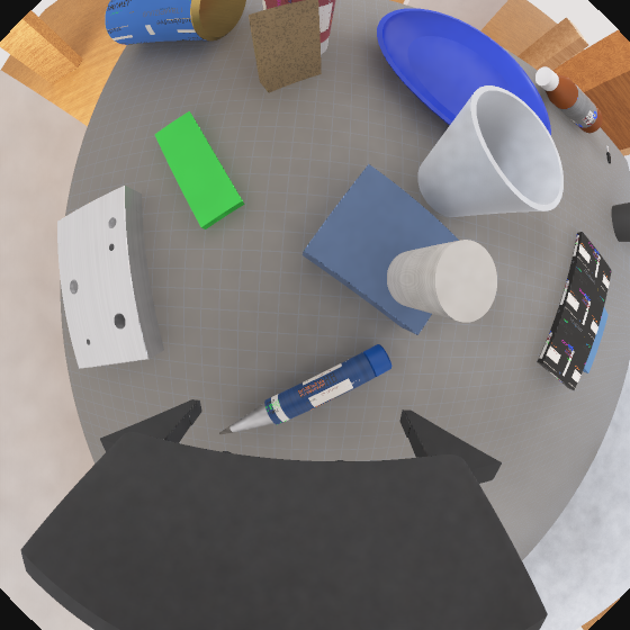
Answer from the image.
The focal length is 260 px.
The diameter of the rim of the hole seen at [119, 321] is 1 centimeter.
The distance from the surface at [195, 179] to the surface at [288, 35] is 11 centimeters.
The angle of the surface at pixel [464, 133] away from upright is 7 deg.
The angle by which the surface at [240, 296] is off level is 0 deg.
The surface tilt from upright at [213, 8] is 0 deg.
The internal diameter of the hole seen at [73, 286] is 1 centimeter.
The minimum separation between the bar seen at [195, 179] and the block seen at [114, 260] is 3 centimeters.
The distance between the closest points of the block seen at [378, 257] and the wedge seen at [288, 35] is 9 centimeters.
